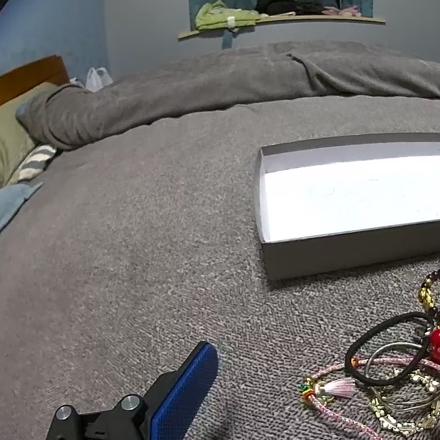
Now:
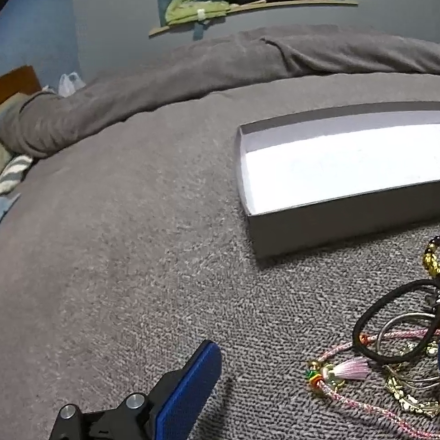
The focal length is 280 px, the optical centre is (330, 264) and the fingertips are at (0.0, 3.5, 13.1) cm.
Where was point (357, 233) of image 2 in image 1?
[361, 263]
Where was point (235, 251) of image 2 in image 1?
[248, 270]
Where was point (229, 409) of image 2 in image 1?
[230, 411]
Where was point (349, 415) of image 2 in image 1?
[334, 427]
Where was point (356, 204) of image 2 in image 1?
[363, 238]
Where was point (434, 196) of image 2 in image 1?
[438, 233]
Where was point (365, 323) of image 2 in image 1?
[358, 347]
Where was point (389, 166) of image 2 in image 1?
[399, 198]
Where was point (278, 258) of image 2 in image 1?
[287, 281]
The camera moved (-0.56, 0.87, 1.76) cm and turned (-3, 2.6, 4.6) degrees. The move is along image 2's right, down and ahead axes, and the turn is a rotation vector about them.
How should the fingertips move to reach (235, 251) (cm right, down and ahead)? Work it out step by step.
Match in image 1: (248, 270)
Lens distortion: too large to triangulate
Estimated depth ≈ 19.3 cm
Right of the camera ≈ -6.8 cm
Down from the camera ≈ -0.9 cm
From the fingertips = (right, down, depth) - fingertips = (-6.8, -0.9, 19.3) - (0.0, 3.5, 13.1) = (-6.8, -4.4, 6.2) cm
Between the fingers? no
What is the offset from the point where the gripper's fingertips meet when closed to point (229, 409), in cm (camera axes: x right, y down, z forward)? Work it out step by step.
Match in image 1: (230, 411)
Lens distortion: too large to triangulate
Estimated depth ≈ 11.4 cm
Right of the camera ≈ -4.8 cm
Down from the camera ≈ 6.9 cm
From the fingertips = (right, down, depth) - fingertips = (-4.8, 6.9, 11.4) - (0.0, 3.5, 13.1) = (-4.8, 3.4, -1.7) cm
Between the fingers? no
